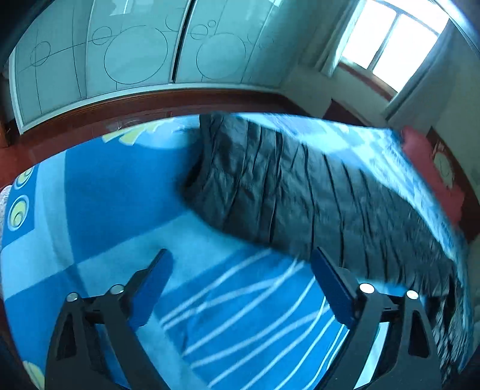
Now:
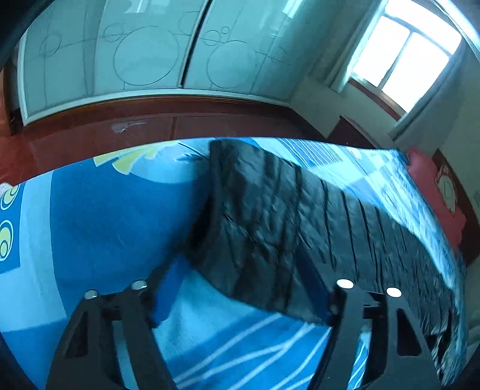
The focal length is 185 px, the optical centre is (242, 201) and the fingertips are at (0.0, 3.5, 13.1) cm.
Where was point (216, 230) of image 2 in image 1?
[206, 176]
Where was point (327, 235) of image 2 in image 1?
[307, 185]
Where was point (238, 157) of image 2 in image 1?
[224, 122]
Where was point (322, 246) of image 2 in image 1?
[303, 193]
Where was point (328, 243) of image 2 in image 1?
[309, 191]
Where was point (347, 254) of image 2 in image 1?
[330, 203]
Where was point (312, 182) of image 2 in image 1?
[292, 144]
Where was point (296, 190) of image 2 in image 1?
[277, 149]
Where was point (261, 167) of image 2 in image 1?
[245, 131]
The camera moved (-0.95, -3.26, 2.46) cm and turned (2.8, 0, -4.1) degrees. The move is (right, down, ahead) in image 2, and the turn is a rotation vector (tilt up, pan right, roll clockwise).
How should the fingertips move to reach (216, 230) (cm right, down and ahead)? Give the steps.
Match in image 1: (206, 176)
Lens distortion: small
Corrected for the turn = (206, 176) rotated by (-2.8, 0, 4.1) degrees = (208, 183)
Disparity in y = 183 - 230 = -47 px
Pixels from centre = 183 - 201 = -18 px
Depth = (focal length · move down - pixels from centre · move ahead) / disparity = (185 · (-3.26) - (-18) · 2.46) / (-47) = (-603.1 - (-44.28)) / (-47) = -558.82 / (-47) = 11.9 cm
Right of the camera = (x - centre x) · depth / focal length = (216 - 242) · 11.9 / 185 = -1.7 cm
Down from the camera = (y - centre y) · depth / focal length = (230 - 201) · 11.9 / 185 = 1.9 cm
From the fingertips = (right, down, depth) - fingertips = (-1.7, 1.9, 11.9) - (0.0, 3.5, 13.1) = (-1.7, -1.6, -1.2) cm
If I closed now, would that point be between the fingertips? maybe
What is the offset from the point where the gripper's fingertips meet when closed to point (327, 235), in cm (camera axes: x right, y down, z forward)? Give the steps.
Match in image 1: (307, 185)
Lens distortion: too large to triangulate
Depth by eye ≈ 15.0 cm
Right of the camera ≈ 7.5 cm
Down from the camera ≈ 3.1 cm
From the fingertips = (right, down, depth) - fingertips = (7.5, 3.1, 15.0) - (0.0, 3.5, 13.1) = (7.5, -0.4, 1.9) cm
If I closed now, would that point be between the fingertips? no
